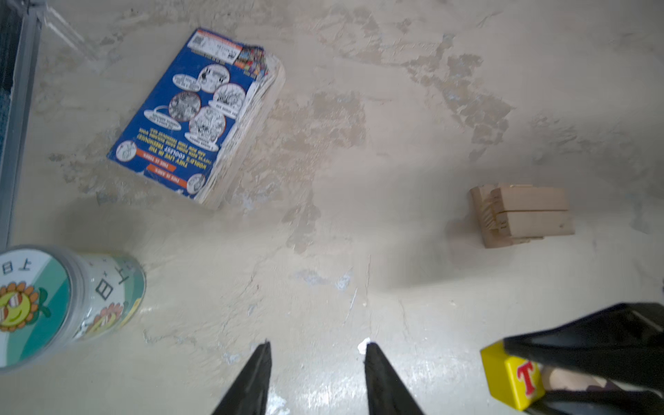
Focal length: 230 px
From the lens, pixel (194, 376) is about 24.1 cm away.
The depth of the worktop at (359, 269) is 27.8 cm.
From the viewpoint of this photo, pixel (168, 394) is 23.5 cm away.
The direct distance between the worktop at (359, 269) and pixel (168, 394) works out to 23.0 cm.
The real-world distance between pixel (149, 319) and pixel (419, 332) is approximately 29.8 cm.
The depth of pixel (517, 174) minus the depth of pixel (149, 319) comes out to 7.6 cm.
In the real scene, pixel (450, 332) and pixel (194, 376) are separated by 28.5 cm, point to point.
